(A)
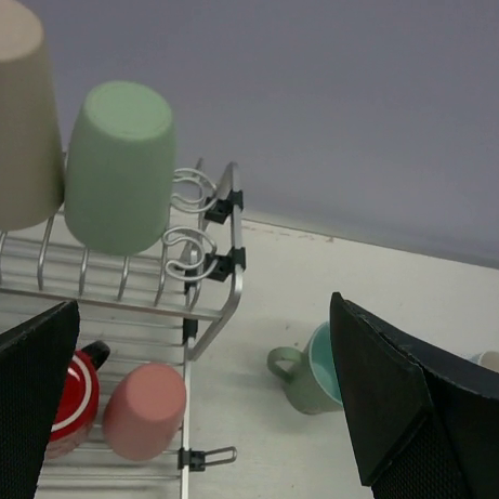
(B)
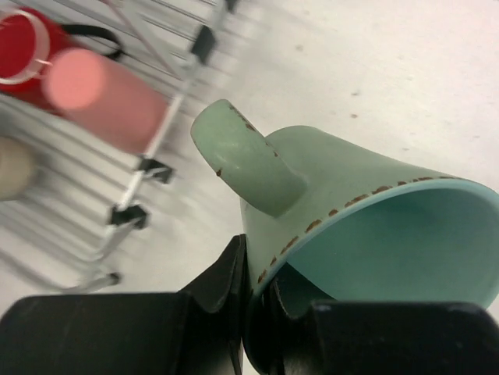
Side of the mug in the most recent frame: left.
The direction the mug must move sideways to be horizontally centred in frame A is right.
